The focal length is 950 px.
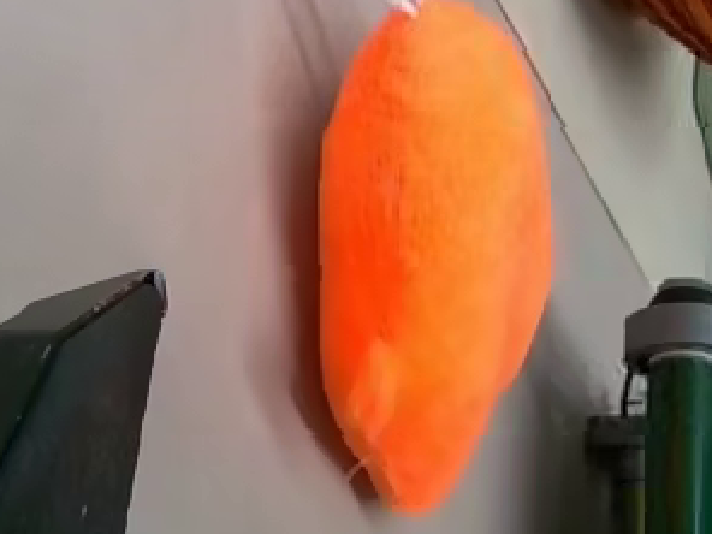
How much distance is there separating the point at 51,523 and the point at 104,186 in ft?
0.313

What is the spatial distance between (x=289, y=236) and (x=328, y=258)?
17 mm

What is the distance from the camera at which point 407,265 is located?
18.5cm

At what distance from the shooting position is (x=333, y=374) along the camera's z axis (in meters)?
0.191

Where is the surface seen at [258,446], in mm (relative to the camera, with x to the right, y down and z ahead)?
(-19, 35, 190)

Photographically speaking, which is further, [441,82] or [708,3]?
[708,3]

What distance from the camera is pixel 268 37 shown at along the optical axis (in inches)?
8.08

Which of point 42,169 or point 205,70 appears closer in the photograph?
point 42,169

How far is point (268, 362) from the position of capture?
0.640 feet

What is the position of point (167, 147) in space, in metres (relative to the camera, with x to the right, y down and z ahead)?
(-0.034, -0.022, 0.175)

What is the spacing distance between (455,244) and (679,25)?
0.890 feet

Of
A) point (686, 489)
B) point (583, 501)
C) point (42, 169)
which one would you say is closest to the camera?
point (42, 169)

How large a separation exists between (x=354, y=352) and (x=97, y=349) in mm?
106

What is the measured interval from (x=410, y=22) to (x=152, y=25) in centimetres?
5.4

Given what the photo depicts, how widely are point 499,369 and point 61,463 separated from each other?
0.145 meters

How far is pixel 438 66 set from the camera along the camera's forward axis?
0.192 metres

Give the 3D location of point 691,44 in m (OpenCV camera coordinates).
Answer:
(0.151, -0.101, 0.422)

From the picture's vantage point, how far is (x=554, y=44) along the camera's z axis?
377 mm

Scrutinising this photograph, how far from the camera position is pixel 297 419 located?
0.202 metres

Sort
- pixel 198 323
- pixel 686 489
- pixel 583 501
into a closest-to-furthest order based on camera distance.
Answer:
pixel 198 323 < pixel 686 489 < pixel 583 501

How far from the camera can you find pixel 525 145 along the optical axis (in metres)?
0.205

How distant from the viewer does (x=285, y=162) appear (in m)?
0.207

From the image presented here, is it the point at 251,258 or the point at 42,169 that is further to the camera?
the point at 251,258
